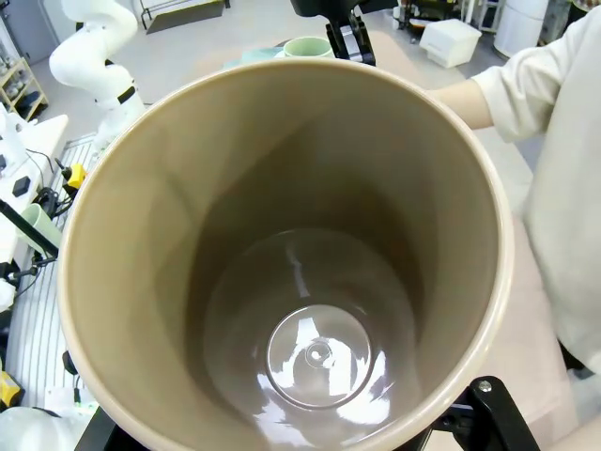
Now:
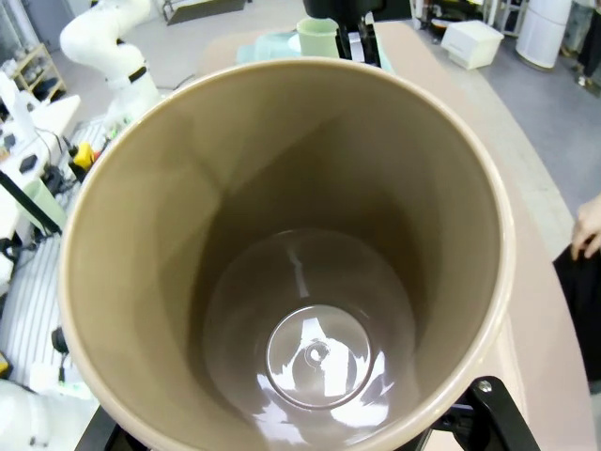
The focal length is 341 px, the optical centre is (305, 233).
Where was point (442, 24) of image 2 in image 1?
[420, 24]
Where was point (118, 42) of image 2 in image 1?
[107, 63]
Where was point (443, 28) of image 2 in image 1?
[421, 28]
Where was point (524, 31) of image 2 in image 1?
[502, 27]
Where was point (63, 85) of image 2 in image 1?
[45, 98]
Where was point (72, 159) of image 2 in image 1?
[66, 181]
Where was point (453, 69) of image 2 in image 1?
[431, 68]
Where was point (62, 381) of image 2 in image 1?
[78, 401]
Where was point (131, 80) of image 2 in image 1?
[121, 101]
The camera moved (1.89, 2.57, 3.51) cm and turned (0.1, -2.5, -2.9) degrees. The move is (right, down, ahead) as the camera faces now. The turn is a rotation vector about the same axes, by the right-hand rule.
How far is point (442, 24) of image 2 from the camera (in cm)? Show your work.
Same point in image 1: (420, 24)
Lens distortion: too large to triangulate
Depth ~ 237.5 cm
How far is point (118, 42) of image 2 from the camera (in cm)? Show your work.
Same point in image 1: (107, 63)
Lens distortion: too large to triangulate
Depth ~ 64.4 cm
